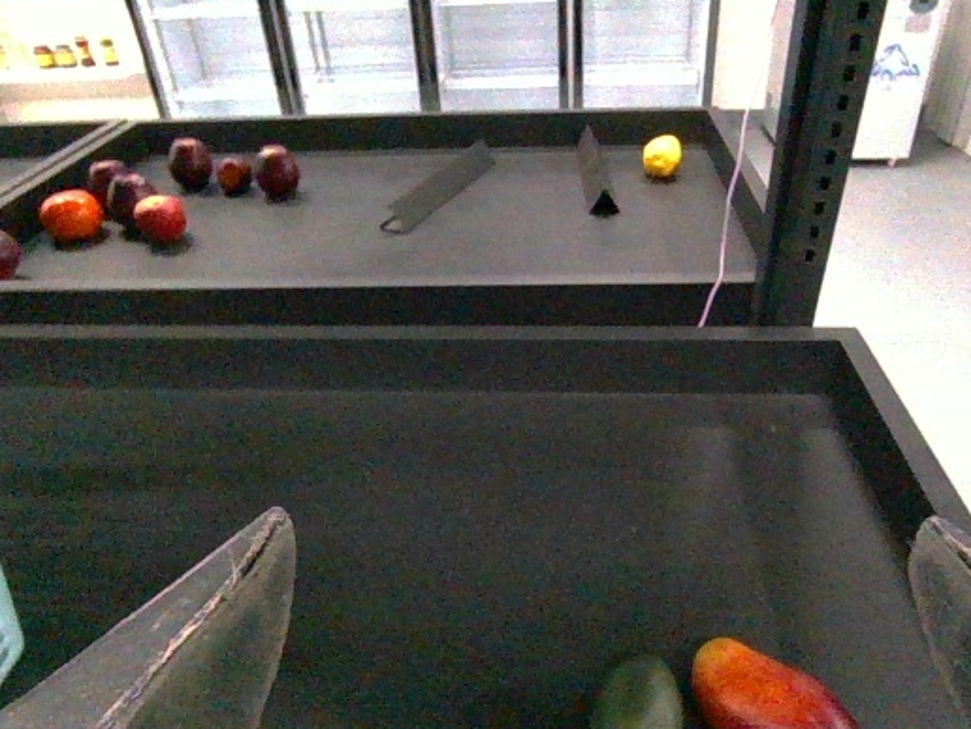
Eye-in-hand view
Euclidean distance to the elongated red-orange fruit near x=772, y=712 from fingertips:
42.9 centimetres.
